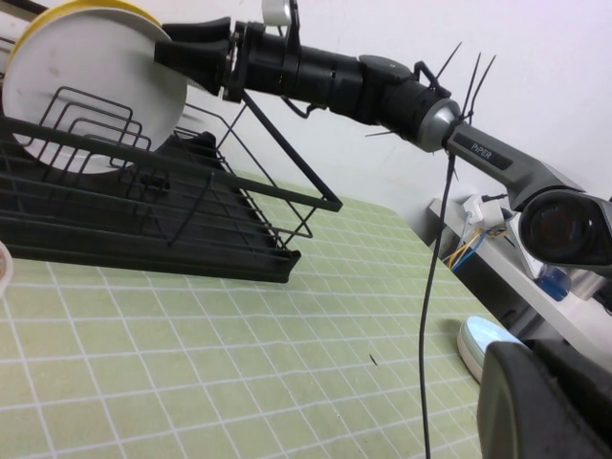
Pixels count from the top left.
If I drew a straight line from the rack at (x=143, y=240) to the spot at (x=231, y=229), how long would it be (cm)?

15

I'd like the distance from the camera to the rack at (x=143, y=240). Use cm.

62

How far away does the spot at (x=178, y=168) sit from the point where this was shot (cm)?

55

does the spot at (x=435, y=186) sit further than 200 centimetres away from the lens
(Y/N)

N

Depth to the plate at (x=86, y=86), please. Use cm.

65

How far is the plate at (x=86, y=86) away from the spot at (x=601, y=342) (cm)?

114

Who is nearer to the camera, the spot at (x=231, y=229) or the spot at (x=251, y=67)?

spot at (x=251, y=67)

